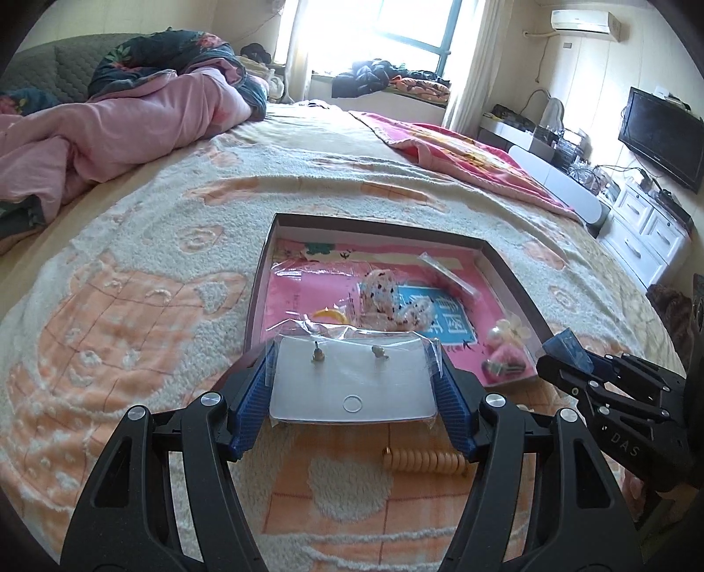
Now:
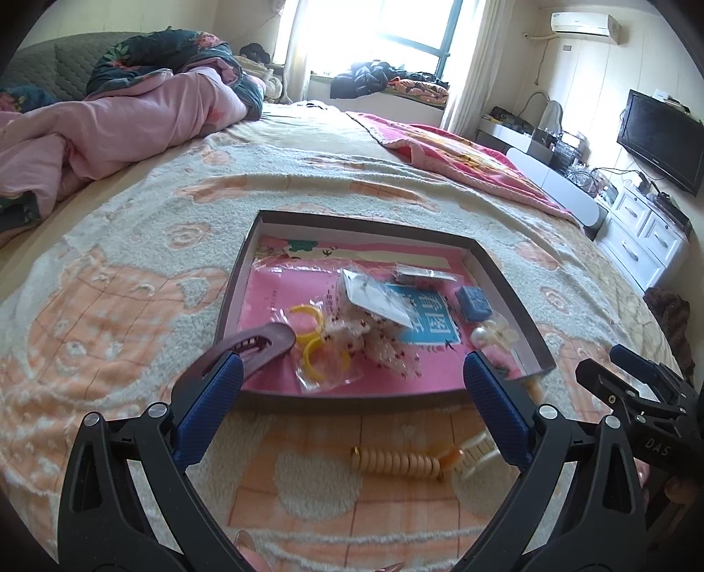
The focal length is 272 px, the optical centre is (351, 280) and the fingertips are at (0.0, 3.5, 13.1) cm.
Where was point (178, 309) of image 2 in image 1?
[197, 314]
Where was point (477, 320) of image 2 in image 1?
[492, 320]
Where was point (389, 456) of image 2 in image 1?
[419, 454]
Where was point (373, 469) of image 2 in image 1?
[403, 467]
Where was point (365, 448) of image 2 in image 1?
[395, 448]
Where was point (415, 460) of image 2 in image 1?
[442, 457]
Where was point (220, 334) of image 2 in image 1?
[248, 339]
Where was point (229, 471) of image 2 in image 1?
[262, 478]
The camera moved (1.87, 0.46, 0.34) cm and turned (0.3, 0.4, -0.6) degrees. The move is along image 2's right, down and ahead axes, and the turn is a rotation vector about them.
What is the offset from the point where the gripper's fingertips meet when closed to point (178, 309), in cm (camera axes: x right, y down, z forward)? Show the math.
Same point in image 1: (197, 314)
Lens distortion: too large to triangulate
Estimated depth ~ 22.2 cm
Right of the camera ~ -16.6 cm
Down from the camera ~ 2.8 cm
Offset = (right, down, depth) - fingertips = (-16.6, 2.8, 22.2) - (0.0, 3.5, 13.1) = (-16.6, -0.7, 9.1) cm
Between the fingers? no
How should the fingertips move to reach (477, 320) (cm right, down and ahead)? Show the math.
Same point in image 1: (492, 320)
Lens distortion: too large to triangulate
Estimated depth ~ 26.5 cm
Right of the camera ~ 13.5 cm
Down from the camera ~ 4.3 cm
Offset = (right, down, depth) - fingertips = (13.5, 4.3, 26.5) - (0.0, 3.5, 13.1) = (13.5, 0.8, 13.4) cm
Between the fingers? no
